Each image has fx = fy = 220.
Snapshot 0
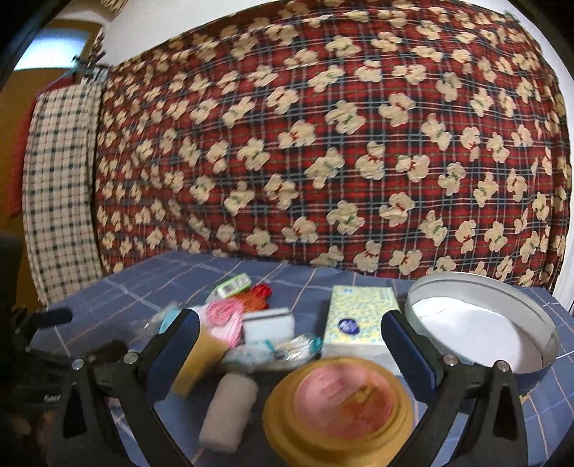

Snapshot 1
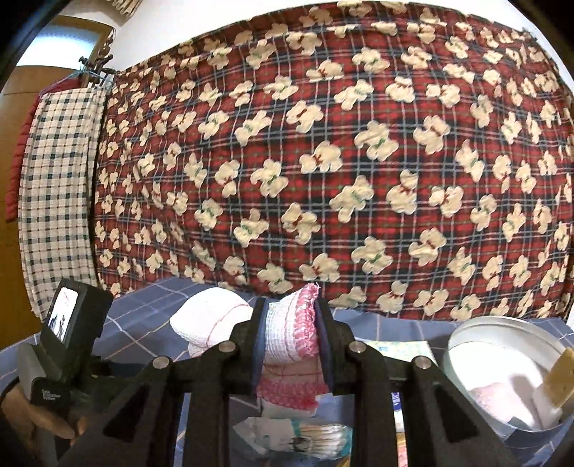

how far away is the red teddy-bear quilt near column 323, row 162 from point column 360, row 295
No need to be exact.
10 inches
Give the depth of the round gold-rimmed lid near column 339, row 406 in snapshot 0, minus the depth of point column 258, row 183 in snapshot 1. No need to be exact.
-11 inches
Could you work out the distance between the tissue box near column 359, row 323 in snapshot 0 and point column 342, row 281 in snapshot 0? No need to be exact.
8 inches
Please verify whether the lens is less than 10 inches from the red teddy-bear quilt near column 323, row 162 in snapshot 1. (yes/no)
no
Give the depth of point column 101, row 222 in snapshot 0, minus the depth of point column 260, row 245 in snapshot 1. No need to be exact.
9 inches
